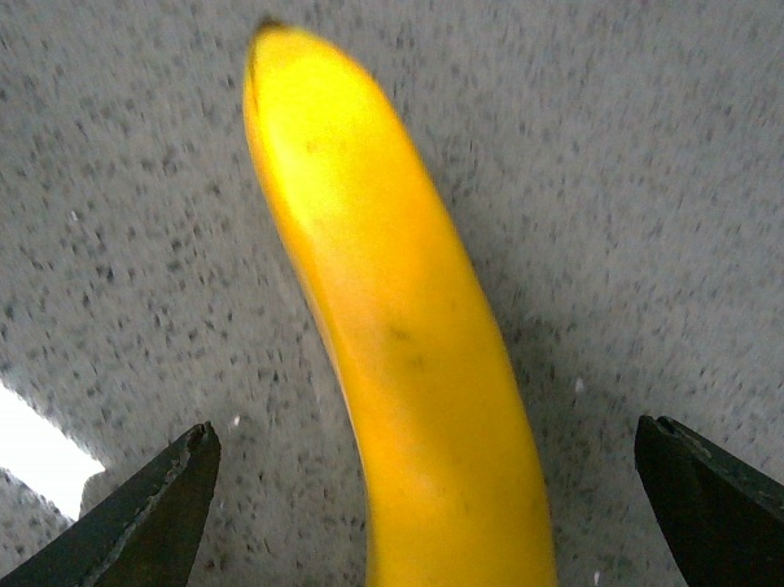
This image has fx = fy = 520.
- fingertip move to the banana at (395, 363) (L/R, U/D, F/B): 3 millimetres left, 20 millimetres up and 5 millimetres back.
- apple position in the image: Apple not visible.
